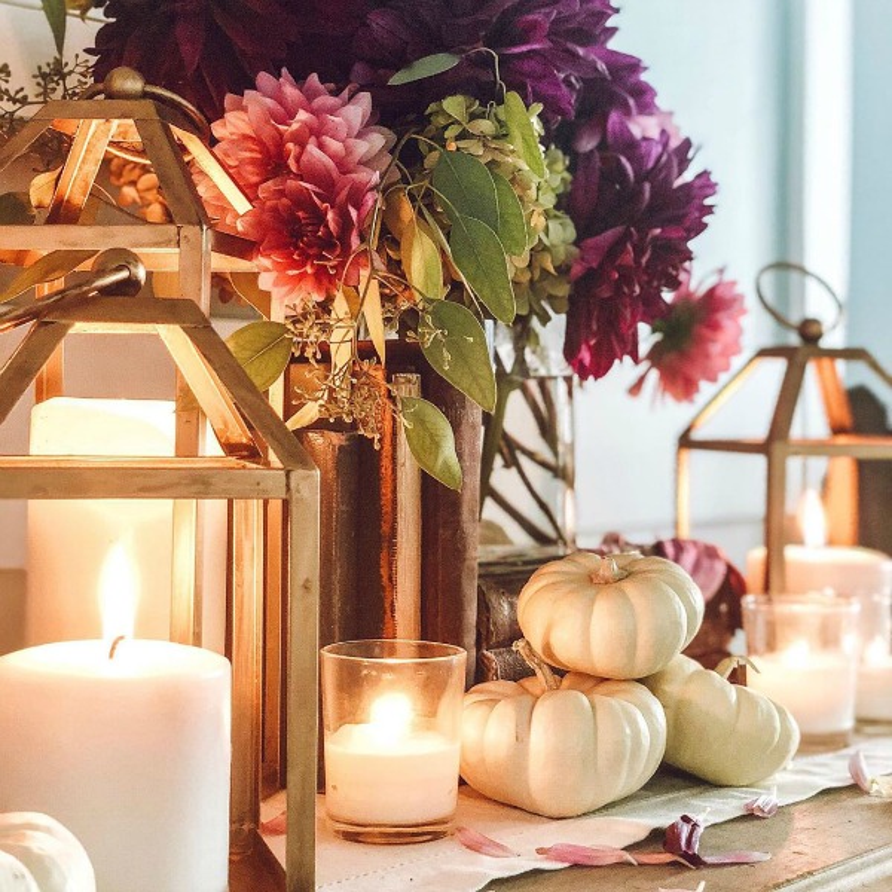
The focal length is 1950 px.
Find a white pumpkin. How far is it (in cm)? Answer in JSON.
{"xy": [561, 742], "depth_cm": 78.6}
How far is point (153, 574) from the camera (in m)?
0.786
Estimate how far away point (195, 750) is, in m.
0.677
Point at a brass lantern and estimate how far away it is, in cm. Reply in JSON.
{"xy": [781, 430], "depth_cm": 104.9}
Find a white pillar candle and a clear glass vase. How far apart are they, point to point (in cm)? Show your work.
White pillar candle: at (98, 519), depth ≈ 77.8 cm
Clear glass vase: at (528, 448), depth ≈ 96.8 cm
Gap across the image ≈ 18.2 cm
Depth gap = 96.8 − 77.8 = 19.0 cm
Total distance = √(gap across the image² + depth gap²) = √(18.2² + 19.0²) = 26.3 cm
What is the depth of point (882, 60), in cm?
145.8
